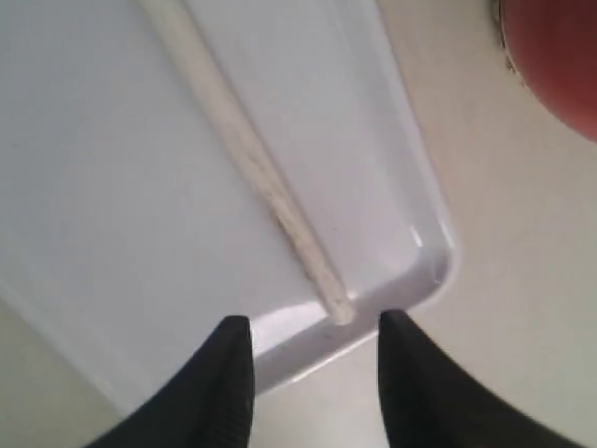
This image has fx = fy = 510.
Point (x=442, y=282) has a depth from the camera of 28 cm.
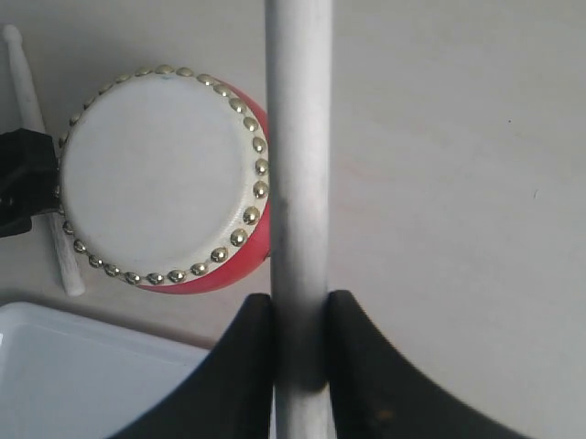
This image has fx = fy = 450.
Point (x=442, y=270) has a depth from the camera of 32 cm.
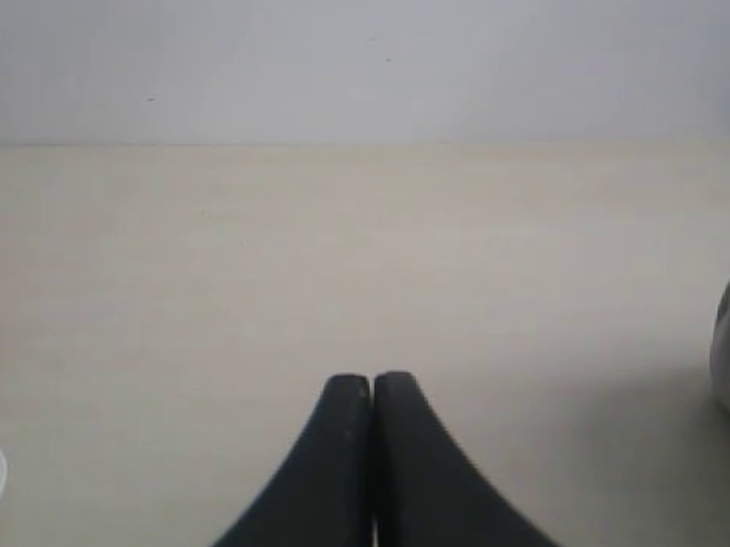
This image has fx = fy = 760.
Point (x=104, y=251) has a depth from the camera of 53 cm.
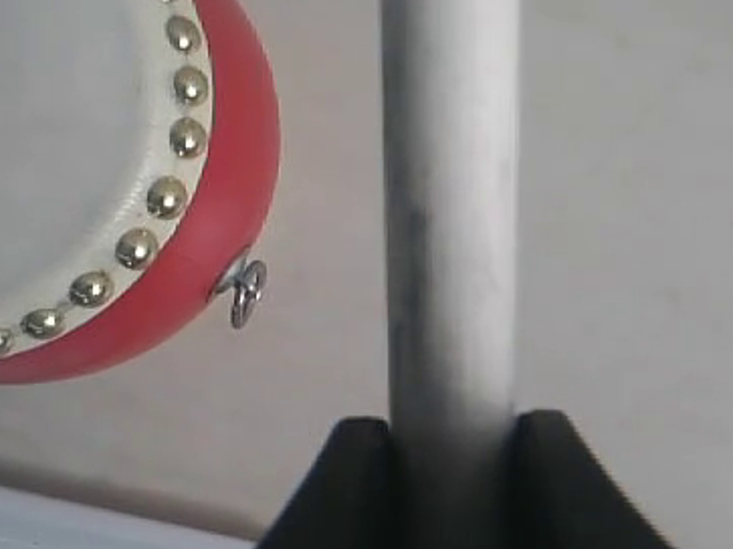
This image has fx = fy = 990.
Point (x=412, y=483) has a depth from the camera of 11 cm.
